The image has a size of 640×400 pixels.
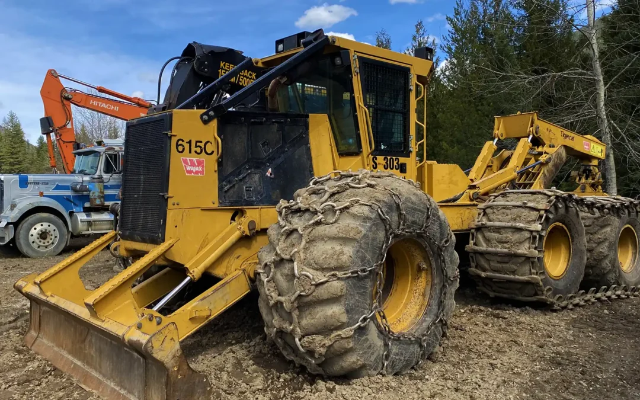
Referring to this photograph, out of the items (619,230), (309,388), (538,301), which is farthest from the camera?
(619,230)

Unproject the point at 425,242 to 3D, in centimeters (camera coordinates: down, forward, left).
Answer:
(33, 404, -81)

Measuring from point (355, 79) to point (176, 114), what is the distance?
1.59 m

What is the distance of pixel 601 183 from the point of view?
8.59 meters

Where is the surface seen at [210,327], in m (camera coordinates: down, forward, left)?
(1.18, 4.88, 1.01)

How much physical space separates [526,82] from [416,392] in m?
12.5

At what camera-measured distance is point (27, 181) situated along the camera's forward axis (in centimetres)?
1147

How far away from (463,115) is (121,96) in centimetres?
1008

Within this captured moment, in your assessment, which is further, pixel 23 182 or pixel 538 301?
pixel 23 182

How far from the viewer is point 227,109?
4.06 m

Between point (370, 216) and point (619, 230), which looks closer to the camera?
point (370, 216)

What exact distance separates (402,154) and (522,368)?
2.20 m

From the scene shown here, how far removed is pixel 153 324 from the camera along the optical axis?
3266 mm

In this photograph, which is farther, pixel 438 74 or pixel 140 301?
pixel 438 74

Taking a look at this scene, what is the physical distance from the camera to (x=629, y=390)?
3615 millimetres

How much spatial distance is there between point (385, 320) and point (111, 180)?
33.4 feet

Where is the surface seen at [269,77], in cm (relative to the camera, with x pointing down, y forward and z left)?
(-98, 423, 41)

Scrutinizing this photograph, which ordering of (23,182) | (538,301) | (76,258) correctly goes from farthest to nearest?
(23,182) → (538,301) → (76,258)

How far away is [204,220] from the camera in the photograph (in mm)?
4035

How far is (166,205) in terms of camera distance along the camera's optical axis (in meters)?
3.91

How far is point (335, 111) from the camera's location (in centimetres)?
471

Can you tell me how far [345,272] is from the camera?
3314mm

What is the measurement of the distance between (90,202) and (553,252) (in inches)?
391
